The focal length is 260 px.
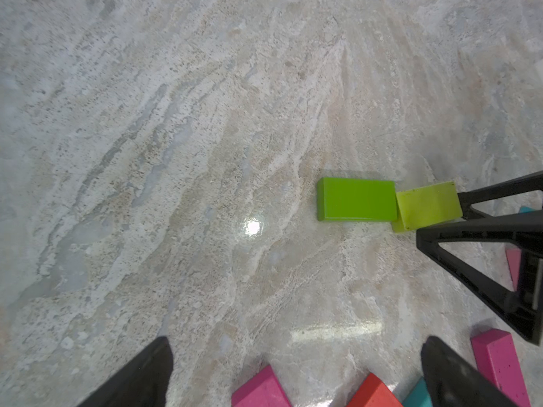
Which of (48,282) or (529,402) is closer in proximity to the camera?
(48,282)

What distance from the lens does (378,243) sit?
202mm

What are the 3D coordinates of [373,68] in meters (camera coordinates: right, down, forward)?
(0.093, -0.114, 0.226)

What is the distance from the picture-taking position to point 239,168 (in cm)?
19.3

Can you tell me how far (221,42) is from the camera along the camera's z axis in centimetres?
20.5

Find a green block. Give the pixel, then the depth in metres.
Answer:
(355,204), 0.188 metres

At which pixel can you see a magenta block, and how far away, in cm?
(264,401), 16.2 cm

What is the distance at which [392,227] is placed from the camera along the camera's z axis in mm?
205

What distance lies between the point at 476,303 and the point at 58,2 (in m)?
0.38

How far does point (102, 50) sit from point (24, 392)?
7.73 inches

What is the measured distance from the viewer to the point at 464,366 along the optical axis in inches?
2.78

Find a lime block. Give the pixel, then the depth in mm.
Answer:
(428,208), 198 mm

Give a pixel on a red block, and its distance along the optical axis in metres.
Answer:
(369,405), 0.170 metres

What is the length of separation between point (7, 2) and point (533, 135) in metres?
0.46

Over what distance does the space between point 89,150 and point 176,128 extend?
0.174ft

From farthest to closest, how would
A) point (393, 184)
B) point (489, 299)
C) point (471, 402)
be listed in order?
point (393, 184), point (489, 299), point (471, 402)

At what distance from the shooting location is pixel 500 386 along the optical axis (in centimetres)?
18.8

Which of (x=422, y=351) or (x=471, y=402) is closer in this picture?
(x=471, y=402)

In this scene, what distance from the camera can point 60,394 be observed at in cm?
15.9

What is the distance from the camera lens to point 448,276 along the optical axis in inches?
8.23

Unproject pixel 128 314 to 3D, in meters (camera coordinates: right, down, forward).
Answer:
(-0.085, 0.062, 0.169)
